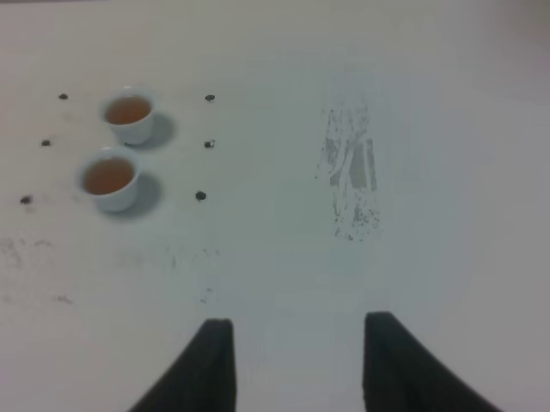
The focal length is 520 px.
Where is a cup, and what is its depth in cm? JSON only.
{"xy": [104, 176], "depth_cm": 46.5}
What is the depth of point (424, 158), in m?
0.501
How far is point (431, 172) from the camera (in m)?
0.489
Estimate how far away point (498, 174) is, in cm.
48.4
